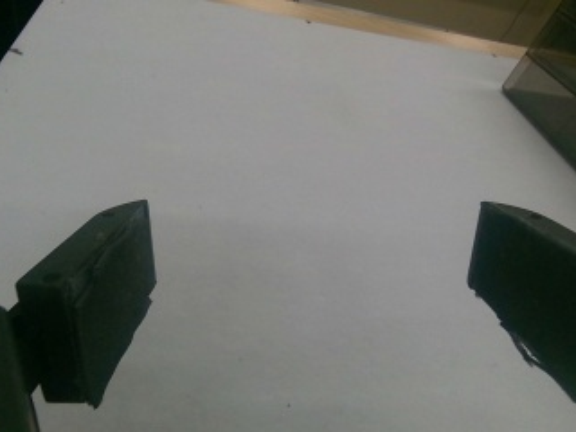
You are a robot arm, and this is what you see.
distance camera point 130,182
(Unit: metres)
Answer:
0.169
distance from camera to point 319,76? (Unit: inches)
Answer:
11.4
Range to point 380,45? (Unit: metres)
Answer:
0.354
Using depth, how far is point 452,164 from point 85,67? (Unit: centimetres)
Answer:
23.3
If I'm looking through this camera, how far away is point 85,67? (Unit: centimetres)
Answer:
22.3
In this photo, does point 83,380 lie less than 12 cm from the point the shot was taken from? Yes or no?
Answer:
yes
